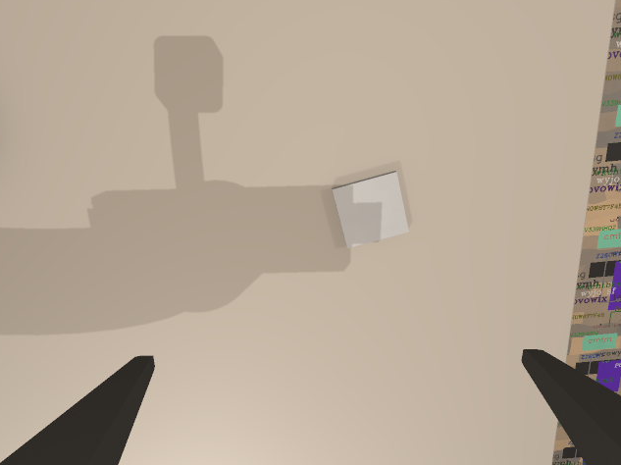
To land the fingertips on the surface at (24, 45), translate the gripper 192 mm left, 86 mm up and 220 mm forward.
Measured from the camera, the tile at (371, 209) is 341 mm away.
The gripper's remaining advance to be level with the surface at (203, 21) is 223 mm.
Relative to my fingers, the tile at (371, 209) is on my right.
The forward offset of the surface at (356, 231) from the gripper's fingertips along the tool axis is 220 mm.
